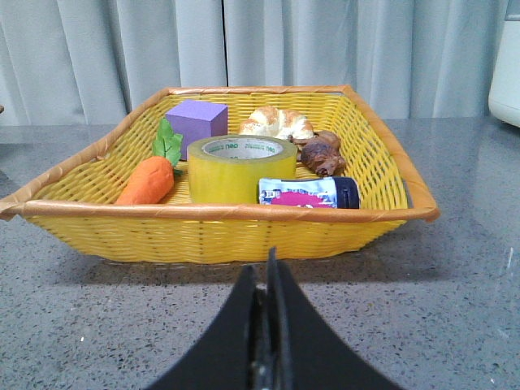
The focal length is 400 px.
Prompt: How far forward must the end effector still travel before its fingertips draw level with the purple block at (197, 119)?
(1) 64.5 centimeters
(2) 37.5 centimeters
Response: (2) 37.5 centimeters

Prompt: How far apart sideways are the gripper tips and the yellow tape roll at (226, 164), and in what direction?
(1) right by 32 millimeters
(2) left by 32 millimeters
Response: (2) left by 32 millimeters

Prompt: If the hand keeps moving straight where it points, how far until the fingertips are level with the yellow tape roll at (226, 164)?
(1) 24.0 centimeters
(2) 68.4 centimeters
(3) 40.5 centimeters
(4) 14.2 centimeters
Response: (1) 24.0 centimeters

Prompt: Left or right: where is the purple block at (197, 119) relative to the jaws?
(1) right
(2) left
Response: (2) left

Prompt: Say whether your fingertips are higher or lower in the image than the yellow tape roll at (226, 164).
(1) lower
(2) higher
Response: (1) lower

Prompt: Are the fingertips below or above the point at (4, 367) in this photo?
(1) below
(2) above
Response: (2) above

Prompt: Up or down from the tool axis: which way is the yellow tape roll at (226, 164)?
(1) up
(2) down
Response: (2) down

